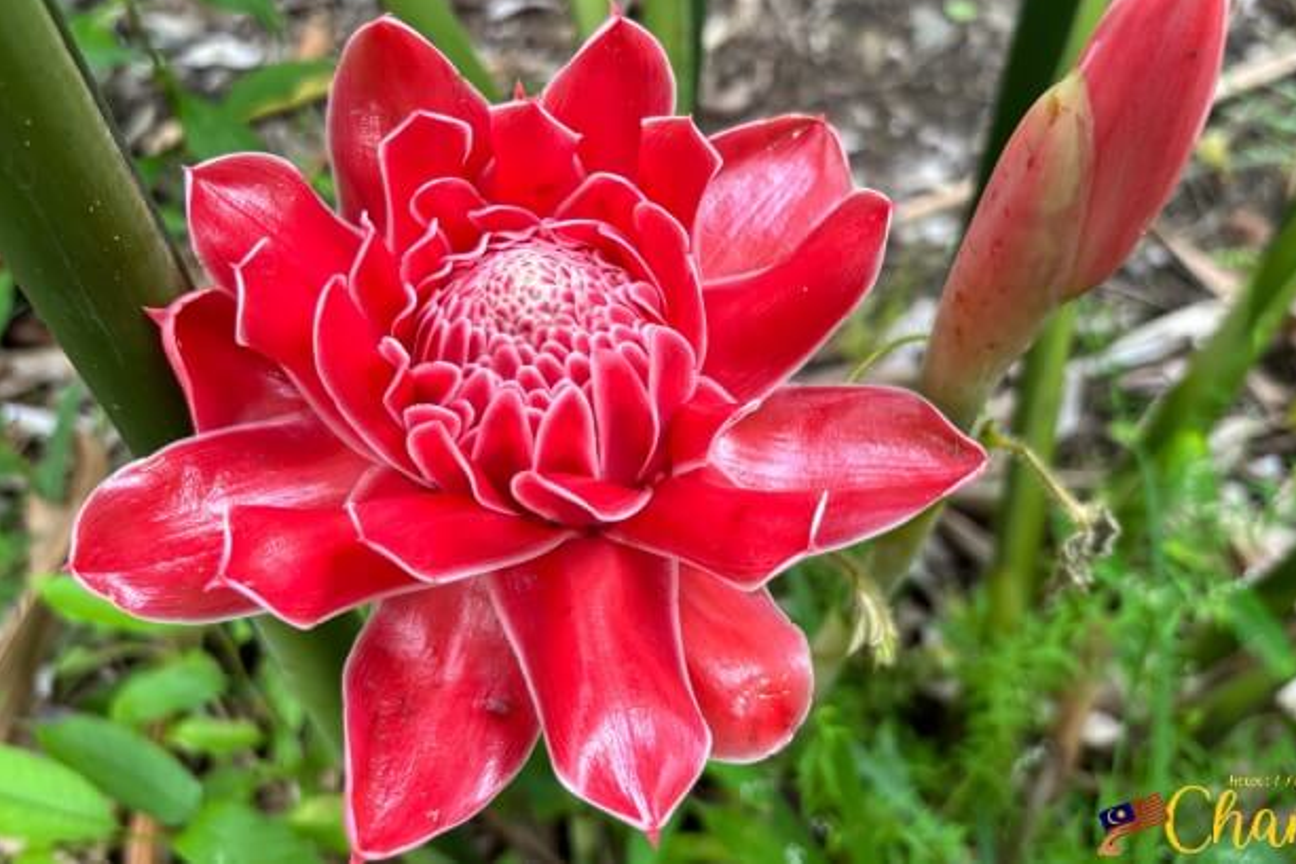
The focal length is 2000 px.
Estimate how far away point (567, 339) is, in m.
0.345
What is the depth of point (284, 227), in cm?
35.1
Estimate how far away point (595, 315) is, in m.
0.349
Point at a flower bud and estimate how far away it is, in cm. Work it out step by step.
Pixel: (1015, 250)
Edges: (948, 410), (1079, 77)
Size in pixels = √((1079 - 948)² + (410 - 77)²) = 358 px
Actual size ≈ 6.2 cm
Distance from the camera = focal length × actual size / size in pixels = 2000 × 6.2 / 358 = 34.6 cm
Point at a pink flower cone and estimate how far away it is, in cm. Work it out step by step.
Pixel: (523, 429)
Edges: (136, 613), (878, 195)
Size in pixels = √((878 - 136)² + (613 - 195)²) = 852 px
Actual size ≈ 14.8 cm
Distance from the camera = focal length × actual size / size in pixels = 2000 × 14.8 / 852 = 34.7 cm
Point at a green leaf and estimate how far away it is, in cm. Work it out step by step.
Pixel: (123, 765)
Edges: (43, 725), (199, 805)
Size in pixels = √((199 - 43)² + (805 - 725)²) = 175 px
Actual size ≈ 3.9 cm
Distance from the camera = focal length × actual size / size in pixels = 2000 × 3.9 / 175 = 44.6 cm
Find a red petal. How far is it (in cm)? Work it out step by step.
Pixel: (189, 512)
Edges: (81, 581), (332, 436)
Size in pixels = √((332 - 81)² + (581 - 436)²) = 290 px
Actual size ≈ 4.9 cm
Distance from the camera = focal length × actual size / size in pixels = 2000 × 4.9 / 290 = 33.8 cm
